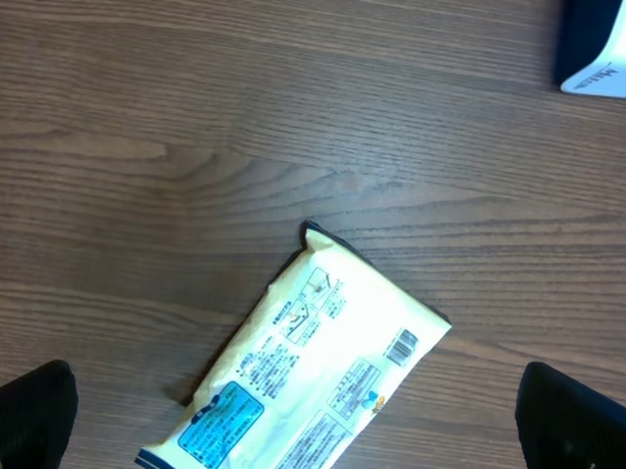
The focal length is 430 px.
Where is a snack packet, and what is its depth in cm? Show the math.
Position in the image: (333, 339)
Edge pixels: (229, 344), (355, 437)
Size in pixels = √((355 - 229)² + (437 - 344)²) = 157 px
True size ≈ 11.5 cm
Distance = focal length · true size / size in pixels = 430 · 11.5 / 157 = 31.5 cm
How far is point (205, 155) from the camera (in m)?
0.332
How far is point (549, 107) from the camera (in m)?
0.344
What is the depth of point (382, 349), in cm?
31.0
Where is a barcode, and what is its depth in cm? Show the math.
Position in the image: (402, 349)
Edge pixels: (394, 362), (411, 333)
Size in pixels = √((411 - 394)² + (362 - 333)²) = 34 px
True size ≈ 2.5 cm
Distance = focal length · true size / size in pixels = 430 · 2.5 / 34 = 31.6 cm
